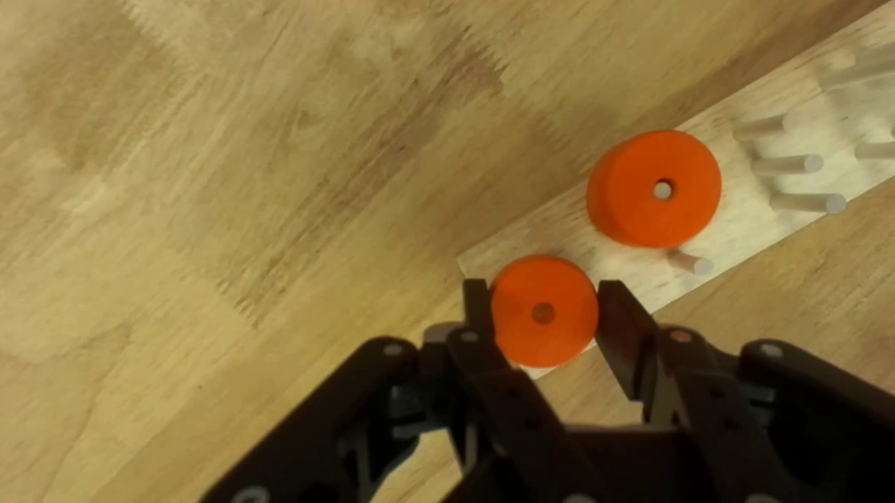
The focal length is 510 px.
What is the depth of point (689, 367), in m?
0.109
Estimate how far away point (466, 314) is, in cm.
14.4
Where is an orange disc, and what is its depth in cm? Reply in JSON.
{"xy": [545, 311], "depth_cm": 16.2}
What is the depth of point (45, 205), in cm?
19.0
